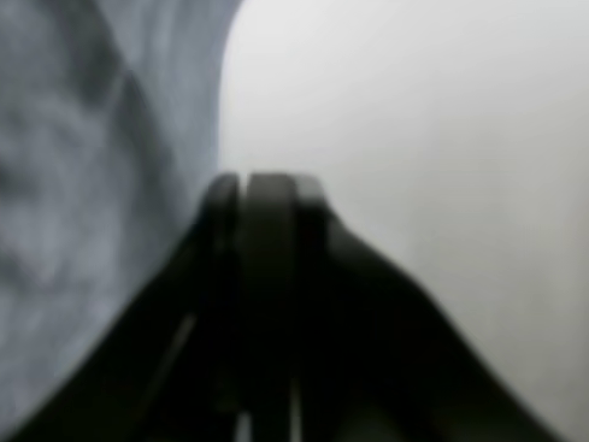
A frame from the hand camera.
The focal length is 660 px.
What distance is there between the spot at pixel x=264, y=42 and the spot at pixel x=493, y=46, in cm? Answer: approximately 17.3 centimetres
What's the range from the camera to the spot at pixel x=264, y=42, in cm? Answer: approximately 24.1 centimetres
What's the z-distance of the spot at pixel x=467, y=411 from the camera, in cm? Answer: approximately 6.6 centimetres
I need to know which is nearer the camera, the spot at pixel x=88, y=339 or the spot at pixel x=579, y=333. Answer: the spot at pixel x=88, y=339
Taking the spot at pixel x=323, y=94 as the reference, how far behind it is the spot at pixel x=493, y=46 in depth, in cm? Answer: approximately 10.5 centimetres
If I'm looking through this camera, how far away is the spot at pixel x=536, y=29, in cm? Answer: approximately 40.8 centimetres
